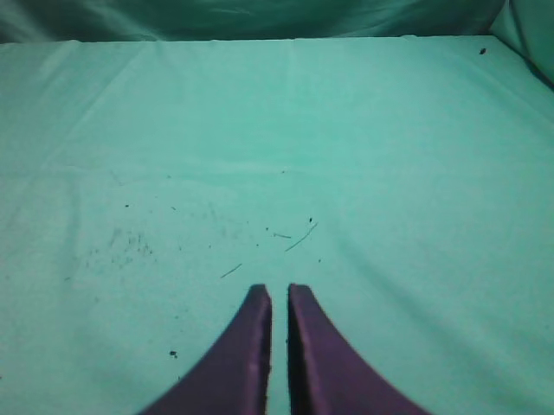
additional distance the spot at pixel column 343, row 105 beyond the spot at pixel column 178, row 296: 19.7cm
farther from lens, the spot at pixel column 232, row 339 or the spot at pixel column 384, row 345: The spot at pixel column 384, row 345
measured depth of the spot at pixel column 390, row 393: 6.8cm
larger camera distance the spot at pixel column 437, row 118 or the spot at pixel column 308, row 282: The spot at pixel column 437, row 118
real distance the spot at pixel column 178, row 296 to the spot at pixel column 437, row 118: 31.5cm
